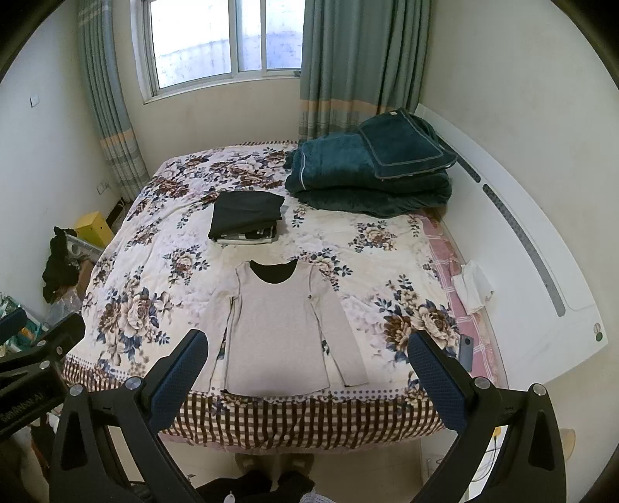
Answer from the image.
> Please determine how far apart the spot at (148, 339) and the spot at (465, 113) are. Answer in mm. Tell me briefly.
I'd say 1691 mm.
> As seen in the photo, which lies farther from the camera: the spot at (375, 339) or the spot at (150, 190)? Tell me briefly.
The spot at (150, 190) is farther.
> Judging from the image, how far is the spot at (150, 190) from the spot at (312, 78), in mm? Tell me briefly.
I'd say 1294 mm.
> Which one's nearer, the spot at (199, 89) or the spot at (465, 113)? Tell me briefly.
The spot at (465, 113) is closest.
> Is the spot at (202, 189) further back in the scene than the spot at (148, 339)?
Yes
